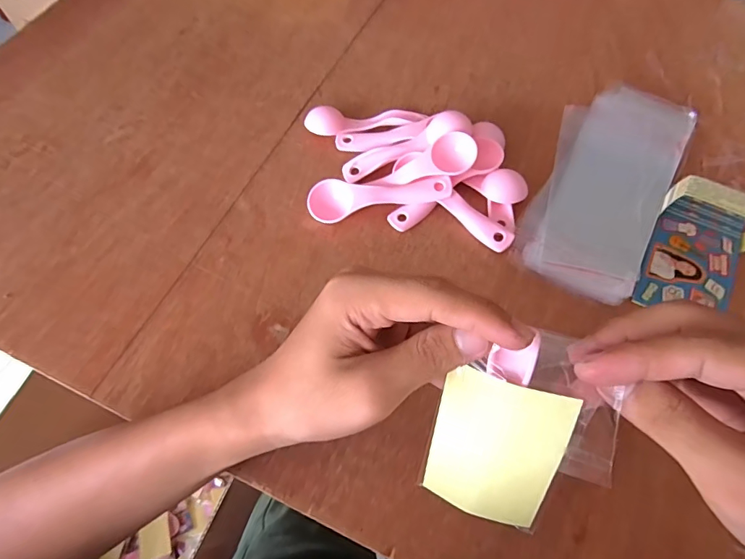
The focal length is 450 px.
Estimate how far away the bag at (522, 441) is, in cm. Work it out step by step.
Edge pixels: (433, 430), (617, 430)
Real span across the line of sight ≈ 8.9 cm
Span in pixels = 617 - 433 = 184 px
Distance from the camera = focal length × real span / span in pixels = 450 × 8.9 / 184 = 21.8 cm
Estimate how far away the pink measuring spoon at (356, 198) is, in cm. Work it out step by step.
Edge pixels: (307, 198), (451, 195)
Real span across the line of sight ≈ 11.9 cm
Span in pixels = √((451 - 307)² + (198 - 195)²) = 144 px
Distance from the camera = focal length × real span / span in pixels = 450 × 11.9 / 144 = 37.2 cm
